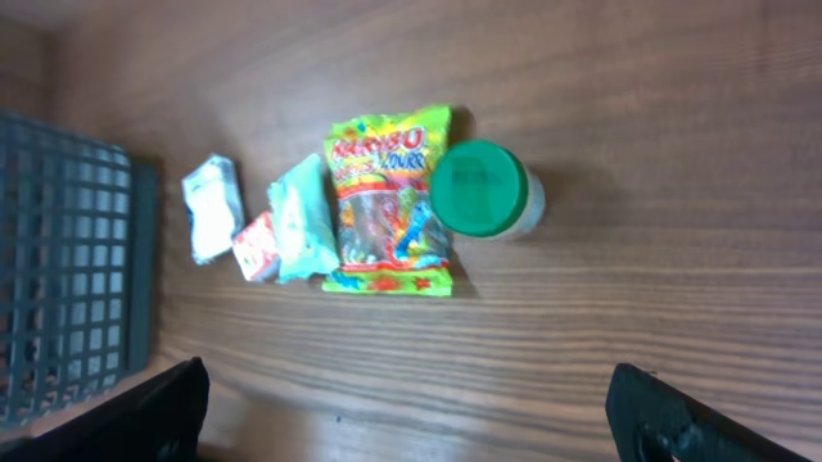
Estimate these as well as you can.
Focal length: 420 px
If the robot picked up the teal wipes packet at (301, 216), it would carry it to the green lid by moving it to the right in the frame.
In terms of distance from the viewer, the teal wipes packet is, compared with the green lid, farther.
